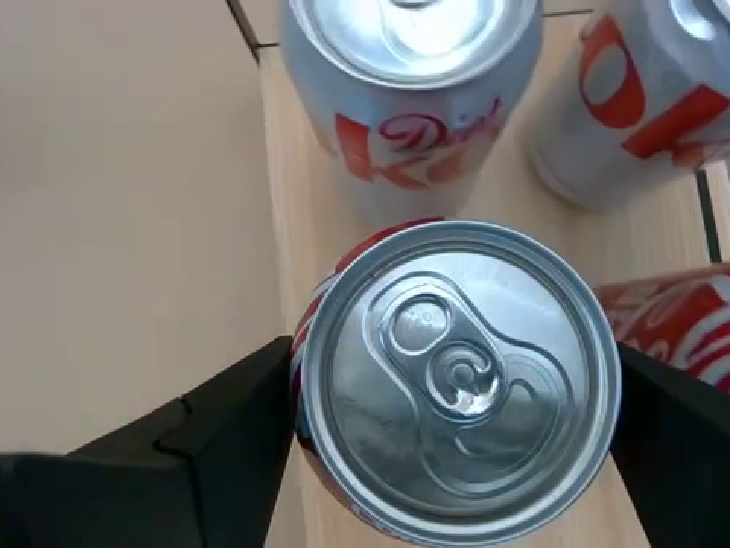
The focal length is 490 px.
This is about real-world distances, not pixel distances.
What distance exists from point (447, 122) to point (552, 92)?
0.310 ft

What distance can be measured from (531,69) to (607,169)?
0.232 feet

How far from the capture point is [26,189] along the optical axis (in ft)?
0.939

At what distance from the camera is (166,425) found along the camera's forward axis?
0.224 ft

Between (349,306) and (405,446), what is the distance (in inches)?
1.06

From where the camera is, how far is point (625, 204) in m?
0.201

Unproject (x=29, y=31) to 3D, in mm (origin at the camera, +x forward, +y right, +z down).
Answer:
(295, -191, -138)

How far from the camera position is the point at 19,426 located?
26.9 cm

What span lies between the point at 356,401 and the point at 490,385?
0.024m

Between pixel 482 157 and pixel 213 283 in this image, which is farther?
pixel 213 283

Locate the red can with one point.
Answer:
(453, 381)

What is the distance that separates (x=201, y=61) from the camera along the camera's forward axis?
288 mm

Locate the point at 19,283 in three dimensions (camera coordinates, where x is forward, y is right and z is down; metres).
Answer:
(0.279, -0.186, 0.005)

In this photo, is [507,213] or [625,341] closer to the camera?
[625,341]

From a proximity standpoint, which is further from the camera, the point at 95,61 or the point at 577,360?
the point at 95,61

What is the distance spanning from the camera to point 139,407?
10.52 inches

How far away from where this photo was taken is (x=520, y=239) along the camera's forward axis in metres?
0.092

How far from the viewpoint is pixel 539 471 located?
8.5 centimetres
